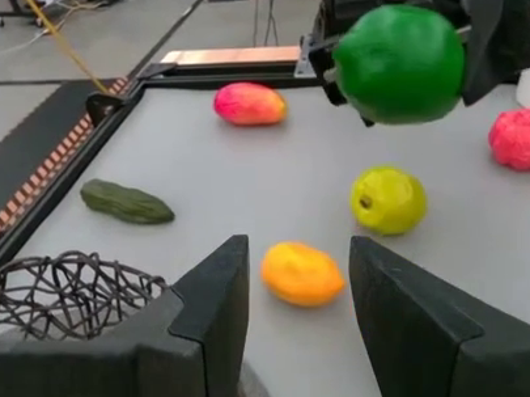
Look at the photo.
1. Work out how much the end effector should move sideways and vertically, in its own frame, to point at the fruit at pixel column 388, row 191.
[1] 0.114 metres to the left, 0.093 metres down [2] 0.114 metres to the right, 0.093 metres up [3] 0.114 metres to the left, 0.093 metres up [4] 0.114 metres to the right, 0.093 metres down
4
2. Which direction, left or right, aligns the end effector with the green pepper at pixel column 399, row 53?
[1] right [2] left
1
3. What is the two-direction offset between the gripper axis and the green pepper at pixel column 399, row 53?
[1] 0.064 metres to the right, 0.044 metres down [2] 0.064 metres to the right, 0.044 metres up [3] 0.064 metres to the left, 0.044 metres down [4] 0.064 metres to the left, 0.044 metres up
2
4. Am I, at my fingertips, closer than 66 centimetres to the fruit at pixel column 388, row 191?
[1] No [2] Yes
2
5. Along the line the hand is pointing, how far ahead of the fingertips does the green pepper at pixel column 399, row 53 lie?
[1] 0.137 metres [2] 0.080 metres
1
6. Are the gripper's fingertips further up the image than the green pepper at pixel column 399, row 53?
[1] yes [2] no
2
